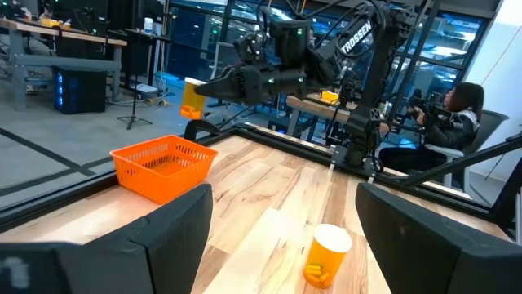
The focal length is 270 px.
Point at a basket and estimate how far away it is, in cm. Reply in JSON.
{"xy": [163, 164], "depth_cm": 50.5}
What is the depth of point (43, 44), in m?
2.72
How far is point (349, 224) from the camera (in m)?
0.48
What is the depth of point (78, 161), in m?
1.97
